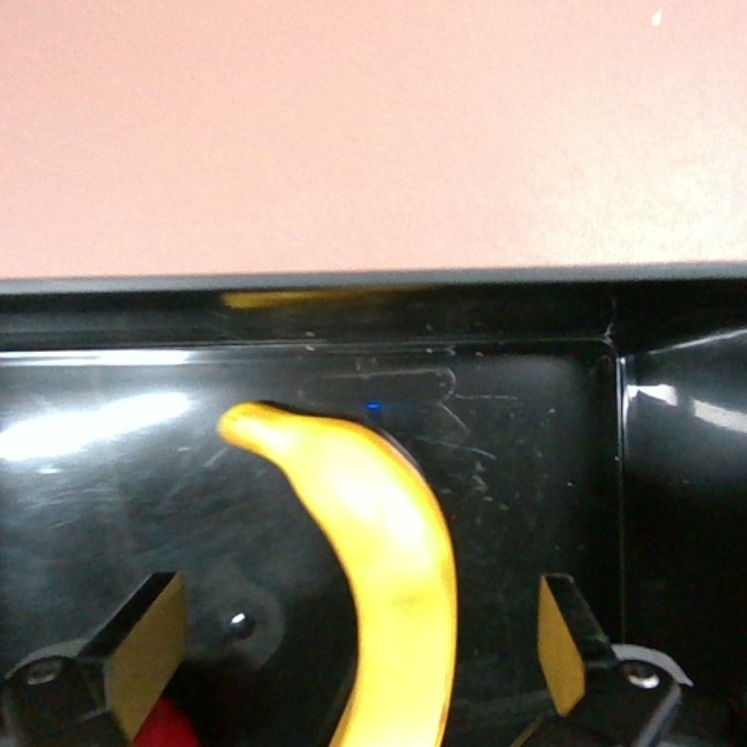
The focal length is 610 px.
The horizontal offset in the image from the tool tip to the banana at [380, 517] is 4 millimetres right.
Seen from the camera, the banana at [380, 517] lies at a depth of 195 millimetres.
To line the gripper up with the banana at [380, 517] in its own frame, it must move 15 millimetres up.
